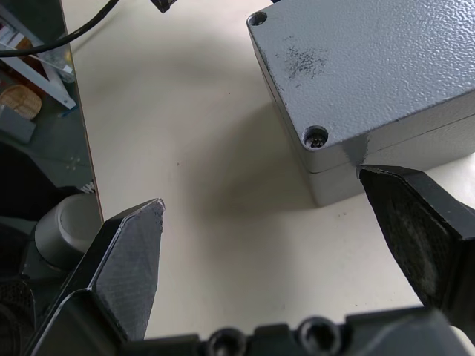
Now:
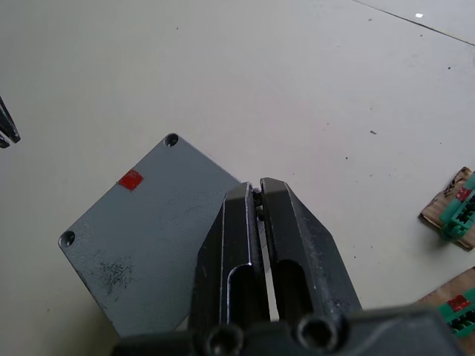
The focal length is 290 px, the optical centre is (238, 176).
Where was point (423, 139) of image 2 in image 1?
out of view
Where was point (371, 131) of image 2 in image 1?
out of view
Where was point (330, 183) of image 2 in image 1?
out of view
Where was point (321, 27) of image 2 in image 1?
out of view
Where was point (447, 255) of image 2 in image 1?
out of view
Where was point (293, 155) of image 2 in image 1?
out of view
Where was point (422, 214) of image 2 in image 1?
out of view
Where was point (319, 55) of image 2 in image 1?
out of view
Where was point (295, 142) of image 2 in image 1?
out of view
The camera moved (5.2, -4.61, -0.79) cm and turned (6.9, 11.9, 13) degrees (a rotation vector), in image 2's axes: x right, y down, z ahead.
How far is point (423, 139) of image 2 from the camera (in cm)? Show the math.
Same point in image 1: out of view, so can't triangulate
Depth by eye ≈ 17.6 cm
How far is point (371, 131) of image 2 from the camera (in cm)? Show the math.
Same point in image 1: out of view, so can't triangulate
Depth by eye ≈ 18.5 cm
